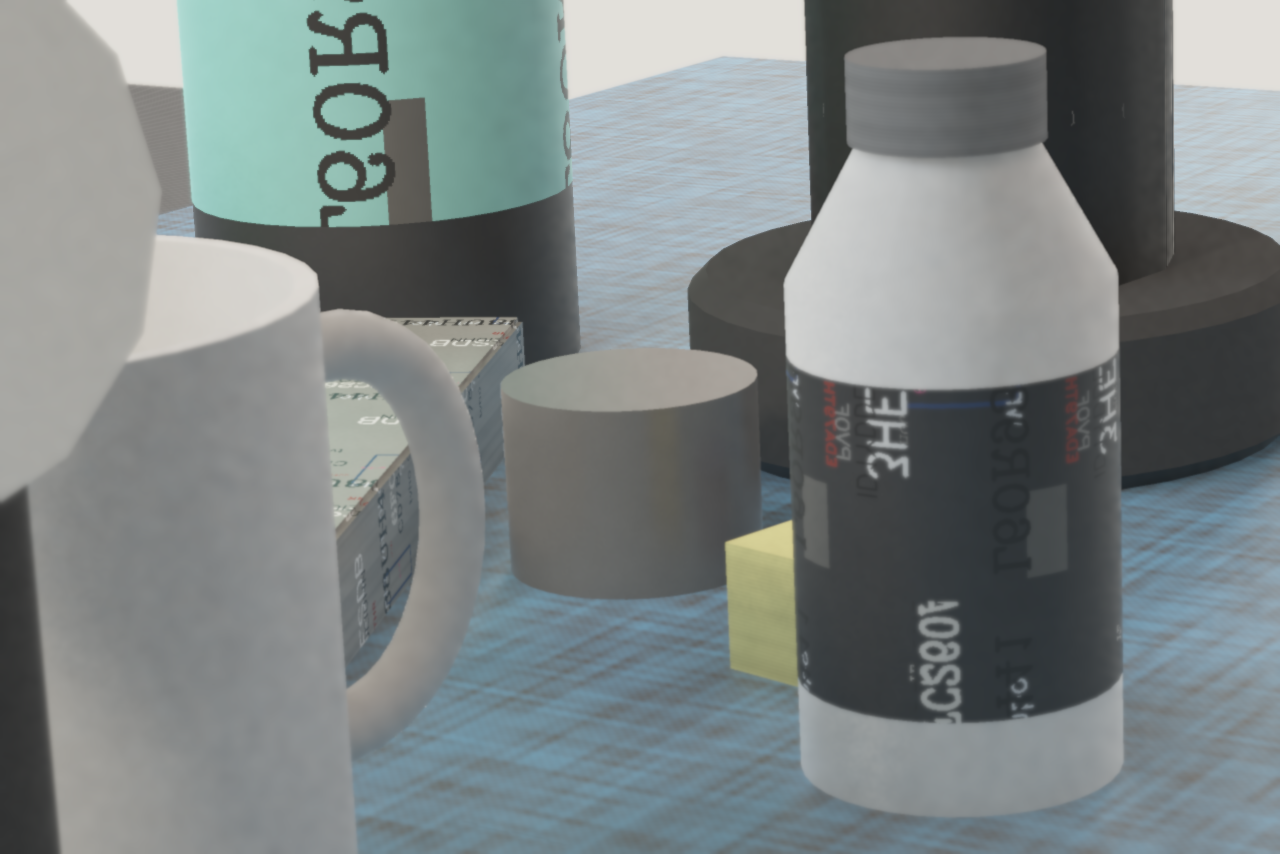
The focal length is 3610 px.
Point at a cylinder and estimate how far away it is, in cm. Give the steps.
Location: (630, 470)
Edge pixels: (506, 480), (760, 467)
Size in pixels = sqrt((760 - 506)^2 + (480 - 467)^2) = 254 px
True size: about 4.7 cm
Distance = focal length * true size / size in pixels = 3610 * 4.7 / 254 = 66.8 cm
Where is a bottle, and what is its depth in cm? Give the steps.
Location: (955, 450)
Edge pixels: (945, 38), (963, 816)
Size in pixels = sqrt((963 - 945)^2 + (816 - 38)^2) = 778 px
True size: about 11.7 cm
Distance = focal length * true size / size in pixels = 3610 * 11.7 / 778 = 54.3 cm
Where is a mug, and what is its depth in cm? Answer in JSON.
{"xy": [237, 568], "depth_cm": 45.6}
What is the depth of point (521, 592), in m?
0.664
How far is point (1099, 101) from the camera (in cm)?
71.7
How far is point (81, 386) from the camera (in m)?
0.339
